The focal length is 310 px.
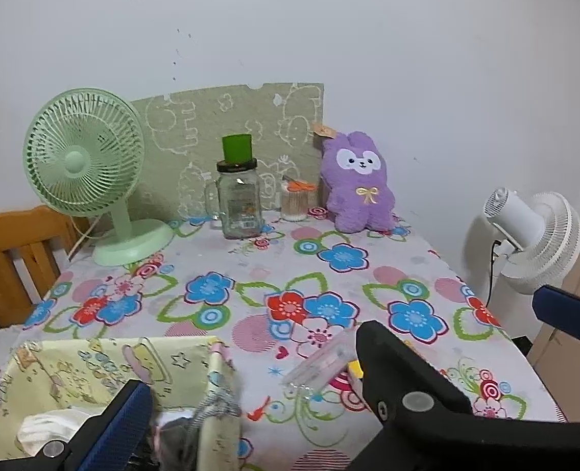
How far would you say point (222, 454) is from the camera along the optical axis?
0.477ft

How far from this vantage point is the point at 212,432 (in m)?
0.146

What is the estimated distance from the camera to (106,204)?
0.458 meters

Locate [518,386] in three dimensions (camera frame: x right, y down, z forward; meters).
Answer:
(0.265, 0.154, 0.256)

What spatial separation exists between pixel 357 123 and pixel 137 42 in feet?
1.669

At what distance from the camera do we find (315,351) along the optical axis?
328mm

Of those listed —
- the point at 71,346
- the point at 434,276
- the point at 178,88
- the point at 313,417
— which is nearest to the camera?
the point at 71,346

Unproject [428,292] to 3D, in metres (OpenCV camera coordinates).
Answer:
(0.201, 0.076, 0.420)

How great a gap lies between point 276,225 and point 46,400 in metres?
0.511

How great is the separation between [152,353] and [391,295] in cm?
32.1

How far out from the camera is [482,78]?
632 mm

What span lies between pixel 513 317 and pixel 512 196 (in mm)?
739

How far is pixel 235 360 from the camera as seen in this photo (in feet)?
1.039

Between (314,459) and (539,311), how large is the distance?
206 millimetres

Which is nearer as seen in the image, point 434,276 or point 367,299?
point 367,299

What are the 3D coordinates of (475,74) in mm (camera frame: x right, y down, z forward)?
(466, -438, 627)

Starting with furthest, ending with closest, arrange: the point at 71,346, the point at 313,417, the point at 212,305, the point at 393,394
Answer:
the point at 212,305 → the point at 313,417 → the point at 71,346 → the point at 393,394

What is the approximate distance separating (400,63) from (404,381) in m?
0.729

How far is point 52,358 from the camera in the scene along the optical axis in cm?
20.4

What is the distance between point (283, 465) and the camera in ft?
0.678

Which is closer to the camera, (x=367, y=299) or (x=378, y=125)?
(x=367, y=299)

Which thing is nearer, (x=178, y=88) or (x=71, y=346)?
(x=71, y=346)

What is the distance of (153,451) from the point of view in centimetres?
18.1
